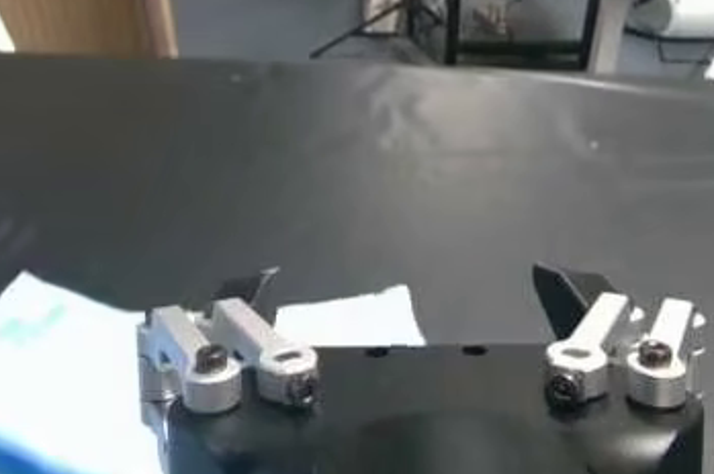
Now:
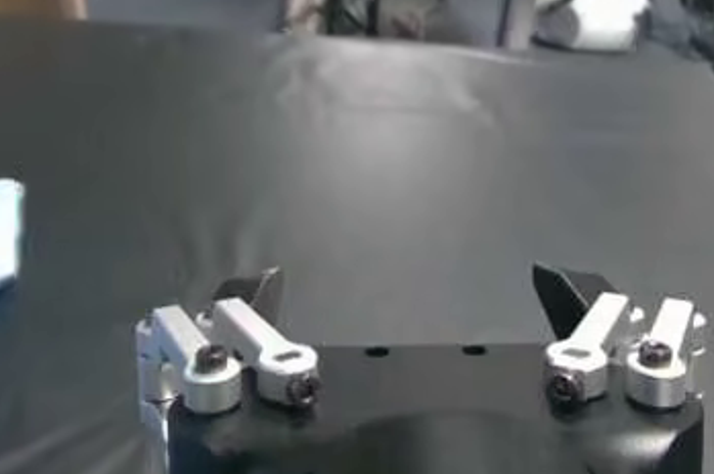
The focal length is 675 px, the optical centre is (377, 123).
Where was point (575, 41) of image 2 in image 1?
[667, 29]
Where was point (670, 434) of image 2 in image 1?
on the gripper
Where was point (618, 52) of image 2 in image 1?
[713, 39]
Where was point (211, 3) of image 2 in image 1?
[290, 1]
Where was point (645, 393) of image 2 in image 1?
on the gripper
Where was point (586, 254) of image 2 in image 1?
out of view
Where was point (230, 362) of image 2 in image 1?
on the gripper
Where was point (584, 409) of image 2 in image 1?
on the gripper
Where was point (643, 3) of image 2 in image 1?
out of view
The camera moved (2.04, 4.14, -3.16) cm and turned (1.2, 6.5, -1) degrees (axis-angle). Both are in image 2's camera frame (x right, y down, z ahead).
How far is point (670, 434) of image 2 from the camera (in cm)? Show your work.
Match in image 1: it moves with the camera, so can't triangulate
Depth by eye ≈ 13.7 cm
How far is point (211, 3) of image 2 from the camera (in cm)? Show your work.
Match in image 1: (290, 1)
Lens distortion: small
With the camera's turn undone = (290, 1) rotated by (-1.2, -6.5, 1) degrees = (213, 11)
Parallax in y = 11 - 3 = 8 px, too small to triangulate
Depth by eye ≈ 300.1 cm
